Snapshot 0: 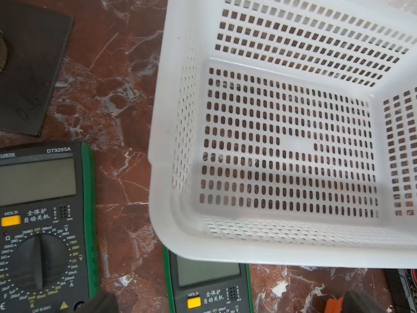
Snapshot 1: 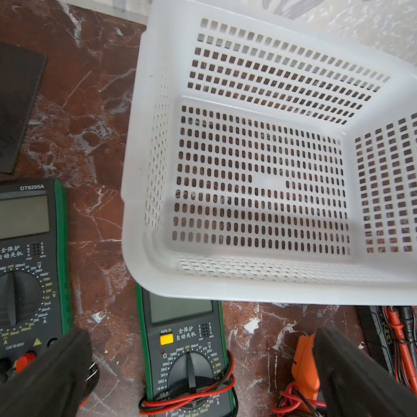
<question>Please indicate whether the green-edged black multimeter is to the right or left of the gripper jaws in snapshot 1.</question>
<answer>left</answer>
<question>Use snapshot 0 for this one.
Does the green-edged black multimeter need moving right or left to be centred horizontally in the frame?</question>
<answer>right</answer>
